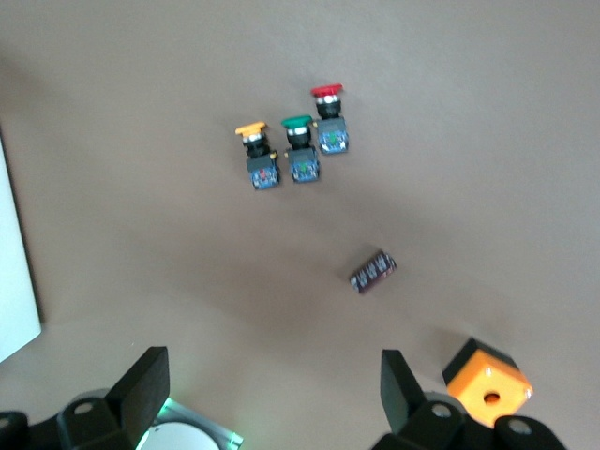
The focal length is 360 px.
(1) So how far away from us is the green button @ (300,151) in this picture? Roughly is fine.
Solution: Its depth is about 44cm.
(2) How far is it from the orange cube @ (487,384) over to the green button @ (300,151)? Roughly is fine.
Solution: The distance is about 39cm.
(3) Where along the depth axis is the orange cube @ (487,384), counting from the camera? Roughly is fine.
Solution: I'd estimate 47cm.
